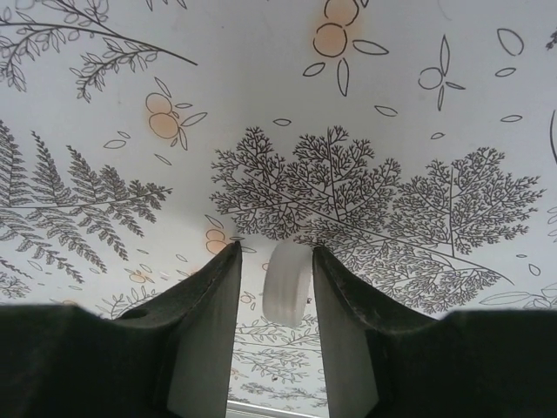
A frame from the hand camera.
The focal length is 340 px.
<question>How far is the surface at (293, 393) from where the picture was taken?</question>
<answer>23.8 cm from the camera.</answer>
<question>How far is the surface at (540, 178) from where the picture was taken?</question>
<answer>11.6 cm from the camera.</answer>
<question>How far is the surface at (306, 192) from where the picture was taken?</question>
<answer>13.0 cm from the camera.</answer>
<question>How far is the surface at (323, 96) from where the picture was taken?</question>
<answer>10.6 cm from the camera.</answer>
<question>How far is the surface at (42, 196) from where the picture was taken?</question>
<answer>14.5 cm from the camera.</answer>
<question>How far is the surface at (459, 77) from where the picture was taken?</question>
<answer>9.9 cm from the camera.</answer>
